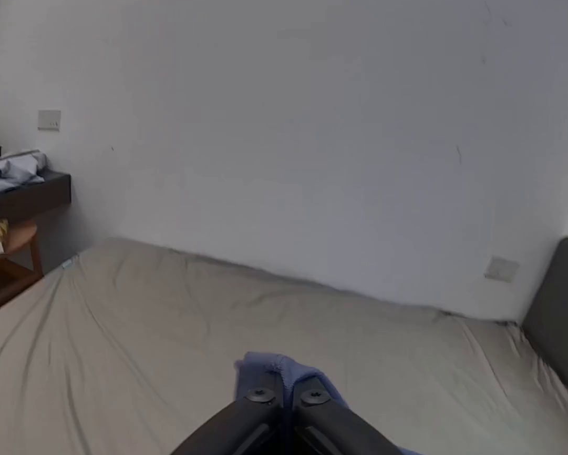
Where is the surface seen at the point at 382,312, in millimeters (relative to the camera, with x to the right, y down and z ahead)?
(382, 328, 1085)

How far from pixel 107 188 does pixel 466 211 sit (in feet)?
4.965

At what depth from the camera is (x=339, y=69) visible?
37.55 inches

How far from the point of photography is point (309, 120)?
102.1cm

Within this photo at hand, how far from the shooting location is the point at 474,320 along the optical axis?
1137 mm

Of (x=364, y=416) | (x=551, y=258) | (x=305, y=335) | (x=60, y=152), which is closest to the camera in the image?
(x=364, y=416)

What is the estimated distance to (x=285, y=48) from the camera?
951mm

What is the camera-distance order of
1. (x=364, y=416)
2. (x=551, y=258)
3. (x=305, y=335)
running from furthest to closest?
(x=551, y=258) → (x=305, y=335) → (x=364, y=416)

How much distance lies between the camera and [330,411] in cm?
7.6

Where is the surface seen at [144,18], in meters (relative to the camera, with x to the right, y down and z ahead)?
(-0.572, -0.857, 0.948)

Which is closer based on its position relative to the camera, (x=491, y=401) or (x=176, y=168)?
(x=491, y=401)

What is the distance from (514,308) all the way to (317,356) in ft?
3.499

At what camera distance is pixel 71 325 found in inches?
26.64

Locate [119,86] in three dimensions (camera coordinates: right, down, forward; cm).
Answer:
(-68.7, -59.5, 104.5)

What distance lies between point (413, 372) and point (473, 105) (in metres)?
0.970

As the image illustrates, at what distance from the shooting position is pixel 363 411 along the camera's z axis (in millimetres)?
628

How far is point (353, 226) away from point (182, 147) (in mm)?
729

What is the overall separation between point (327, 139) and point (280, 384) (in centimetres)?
102.1

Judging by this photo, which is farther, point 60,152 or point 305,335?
point 60,152

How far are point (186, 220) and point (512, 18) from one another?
1.602m

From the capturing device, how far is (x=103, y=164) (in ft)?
3.790

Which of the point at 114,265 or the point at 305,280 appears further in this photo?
the point at 305,280

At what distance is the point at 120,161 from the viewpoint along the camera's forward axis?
1143 mm
